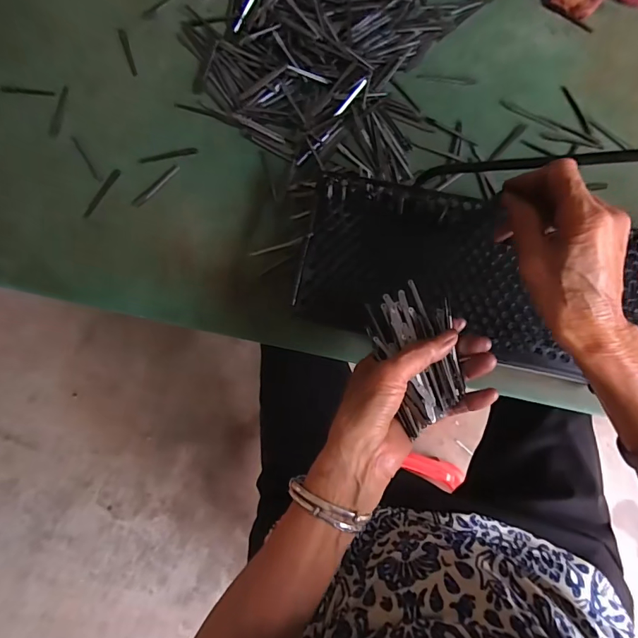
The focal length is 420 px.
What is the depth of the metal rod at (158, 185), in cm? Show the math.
Edge pixels: (133, 206), (179, 165)
Real size ≈ 6.9 cm
Size in pixels = √((179 − 133)² + (206 − 165)²) = 62 px
Depth = focal length × real size / size in pixels = 420 × 6.9 / 62 = 46.7 cm
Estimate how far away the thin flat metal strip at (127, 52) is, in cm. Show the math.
Edge pixels: (120, 28), (134, 76)
Real size ≈ 6.1 cm
Size in pixels = √((134 − 120)² + (76 − 28)²) = 50 px
Depth = focal length × real size / size in pixels = 420 × 6.1 / 50 = 51.2 cm
